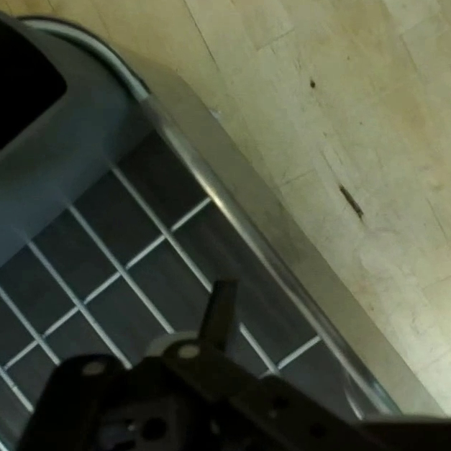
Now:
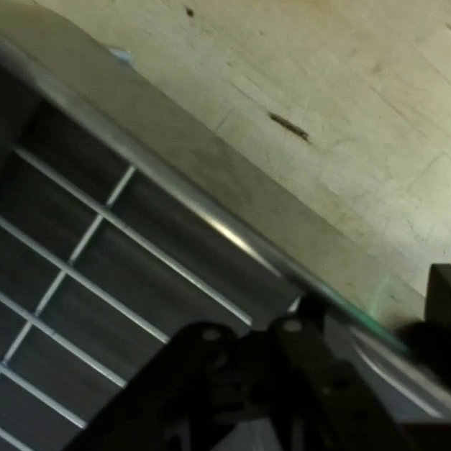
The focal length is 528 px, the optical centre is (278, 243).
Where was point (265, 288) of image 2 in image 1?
[285, 321]
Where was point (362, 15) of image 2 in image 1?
[442, 143]
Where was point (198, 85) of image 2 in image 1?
[294, 140]
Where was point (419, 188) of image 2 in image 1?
[432, 292]
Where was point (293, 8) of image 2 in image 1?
[393, 116]
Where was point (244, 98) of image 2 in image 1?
[326, 165]
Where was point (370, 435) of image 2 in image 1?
on the gripper
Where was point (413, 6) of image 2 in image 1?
out of view
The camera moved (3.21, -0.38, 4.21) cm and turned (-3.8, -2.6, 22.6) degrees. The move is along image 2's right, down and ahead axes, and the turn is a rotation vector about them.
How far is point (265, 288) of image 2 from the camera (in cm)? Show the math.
Same point in image 1: (285, 321)
Lens distortion: small
With the camera's turn undone = (285, 321) rotated by (3.8, 2.6, -22.6) degrees = (331, 273)
Shift in x = 331 - 265 = 66 px
Pixels from centre = 331 - 278 = 53 px
Depth = (focal length * move right - pixels from centre * move ahead) / shift = (528 * 3.21 - 53 * 4.21) / 66 = (1694.88 - 223.13) / 66 = 1471.75 / 66 = 22.3 cm
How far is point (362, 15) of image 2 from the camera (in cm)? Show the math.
Same point in image 1: (442, 143)
Lens distortion: small
With the camera's turn undone = (442, 143) rotated by (3.8, 2.6, -22.6) degrees = (411, 43)
Shift in x = 411 - 362 = 49 px
Pixels from centre = 411 - 278 = 133 px
Depth = (focal length * move right - pixels from centre * move ahead) / shift = (528 * 3.21 - 133 * 4.21) / 49 = (1694.88 - 559.93) / 49 = 1134.95 / 49 = 23.2 cm
